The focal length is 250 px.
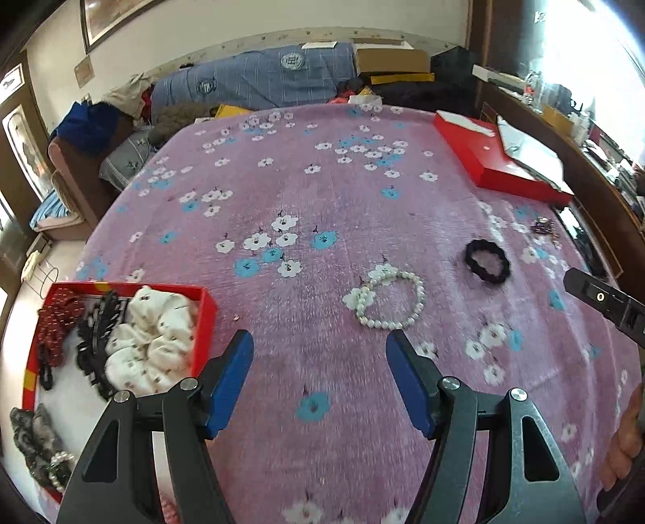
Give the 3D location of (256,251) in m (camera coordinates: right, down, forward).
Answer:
(-0.063, -0.018, 0.237)

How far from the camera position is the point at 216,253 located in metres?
0.238

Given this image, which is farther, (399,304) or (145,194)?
(145,194)

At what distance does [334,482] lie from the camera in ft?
0.397

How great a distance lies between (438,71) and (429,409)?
1363mm

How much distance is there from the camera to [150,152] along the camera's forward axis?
3.832ft

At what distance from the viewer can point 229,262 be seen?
0.231 meters

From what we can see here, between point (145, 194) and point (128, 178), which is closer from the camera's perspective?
point (145, 194)

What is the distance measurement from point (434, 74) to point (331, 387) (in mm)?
1310

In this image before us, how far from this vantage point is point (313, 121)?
1.391ft

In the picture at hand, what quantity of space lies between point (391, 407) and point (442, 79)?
1.328m

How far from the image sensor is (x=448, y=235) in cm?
24.1

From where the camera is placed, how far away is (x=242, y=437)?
14.0cm

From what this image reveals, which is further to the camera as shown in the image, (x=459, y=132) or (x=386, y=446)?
(x=459, y=132)

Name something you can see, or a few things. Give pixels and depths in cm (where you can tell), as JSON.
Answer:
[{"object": "white pearl bracelet", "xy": [391, 299]}, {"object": "black scrunchie", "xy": [487, 260], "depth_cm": 21.9}, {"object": "white scrunchie", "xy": [151, 343], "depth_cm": 15.0}]

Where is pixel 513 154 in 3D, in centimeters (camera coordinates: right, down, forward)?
(32.5, -19.3, 28.9)

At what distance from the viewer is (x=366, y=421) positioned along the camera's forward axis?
147mm

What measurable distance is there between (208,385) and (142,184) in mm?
421
